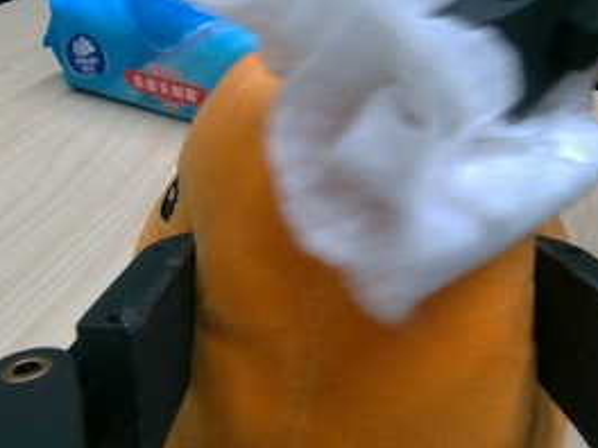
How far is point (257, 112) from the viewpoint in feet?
0.253

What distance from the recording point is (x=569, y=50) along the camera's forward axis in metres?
0.070

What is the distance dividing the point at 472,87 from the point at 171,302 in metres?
0.053

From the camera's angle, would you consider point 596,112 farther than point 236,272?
Yes

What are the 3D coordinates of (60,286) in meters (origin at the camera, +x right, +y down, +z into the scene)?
(-0.107, 0.028, 0.222)

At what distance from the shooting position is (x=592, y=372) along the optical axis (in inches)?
2.85

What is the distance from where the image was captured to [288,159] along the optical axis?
7.5 centimetres

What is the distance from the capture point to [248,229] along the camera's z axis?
77 millimetres

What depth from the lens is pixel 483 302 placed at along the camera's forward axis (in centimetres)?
7.2

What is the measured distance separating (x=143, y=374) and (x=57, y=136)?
0.290m

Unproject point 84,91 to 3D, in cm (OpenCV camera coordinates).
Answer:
(-15.3, -9.5, 35.9)

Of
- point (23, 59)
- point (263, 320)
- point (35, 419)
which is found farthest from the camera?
point (23, 59)

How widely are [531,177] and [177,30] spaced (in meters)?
0.274

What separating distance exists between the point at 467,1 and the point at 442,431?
6.1cm

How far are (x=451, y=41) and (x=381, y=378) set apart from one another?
4.8 cm

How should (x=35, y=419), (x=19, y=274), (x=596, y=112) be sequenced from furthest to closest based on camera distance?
1. (x=596, y=112)
2. (x=19, y=274)
3. (x=35, y=419)

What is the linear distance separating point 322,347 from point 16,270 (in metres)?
0.206

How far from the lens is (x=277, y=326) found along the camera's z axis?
0.242ft

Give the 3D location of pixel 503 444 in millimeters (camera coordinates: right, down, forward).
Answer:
(32, 34, 74)

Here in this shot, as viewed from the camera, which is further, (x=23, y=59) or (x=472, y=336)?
(x=23, y=59)

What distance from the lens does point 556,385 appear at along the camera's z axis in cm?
8.0

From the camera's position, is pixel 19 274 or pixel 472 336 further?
pixel 19 274

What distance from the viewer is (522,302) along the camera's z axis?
0.254ft
